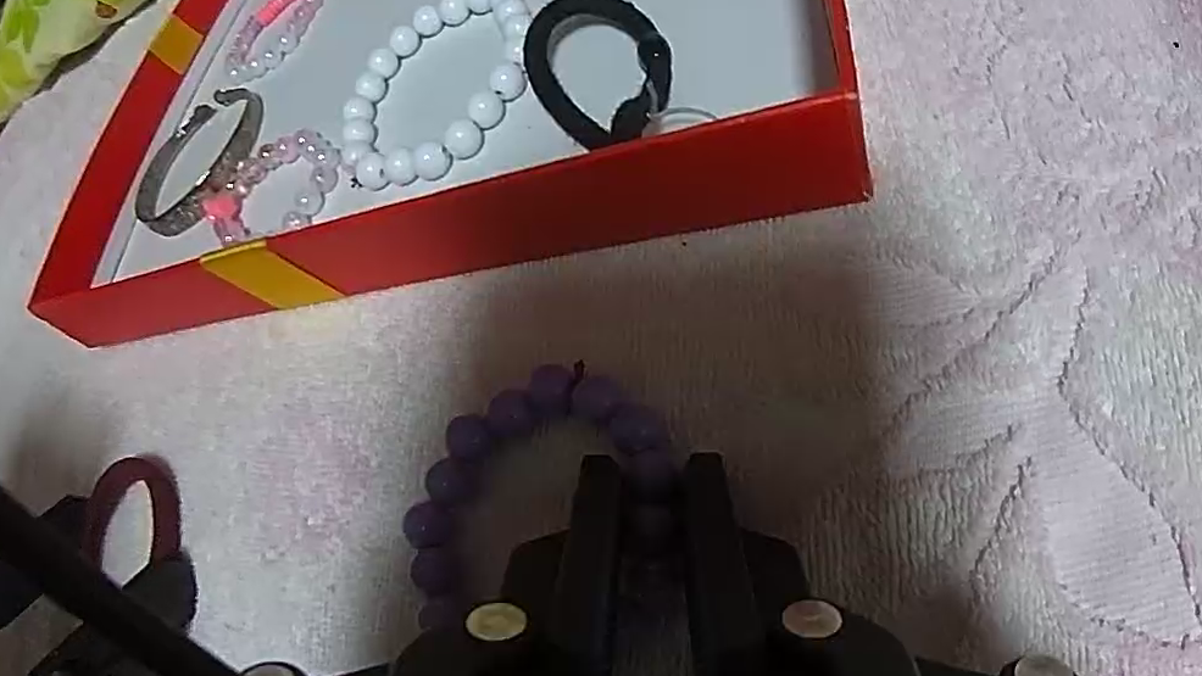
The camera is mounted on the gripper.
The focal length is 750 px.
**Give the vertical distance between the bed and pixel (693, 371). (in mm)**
0

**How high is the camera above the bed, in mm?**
121

